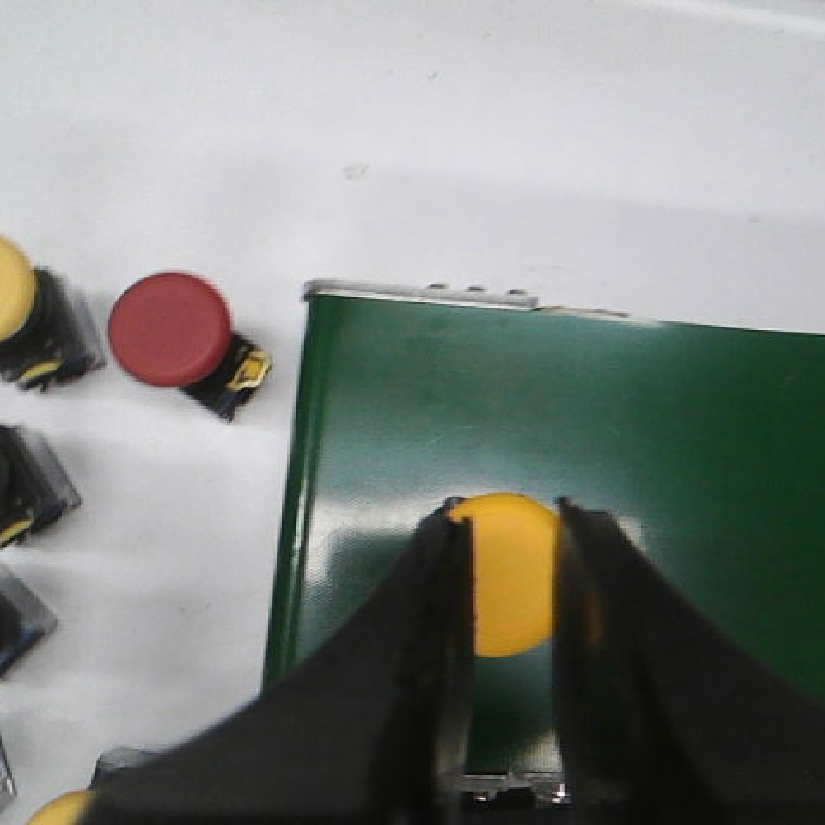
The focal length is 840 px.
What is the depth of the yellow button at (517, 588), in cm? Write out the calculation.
True size ≈ 2.4 cm
Opposite edges: (498, 494), (529, 648)
Apparent size = √((529 − 498)² + (648 − 494)²) = 157 px
Distance from the camera = focal length × true size / apparent size = 840 × 2.4 / 157 = 12.8 cm
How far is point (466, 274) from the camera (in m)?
0.363
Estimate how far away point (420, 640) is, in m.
0.083
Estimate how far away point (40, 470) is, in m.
0.307
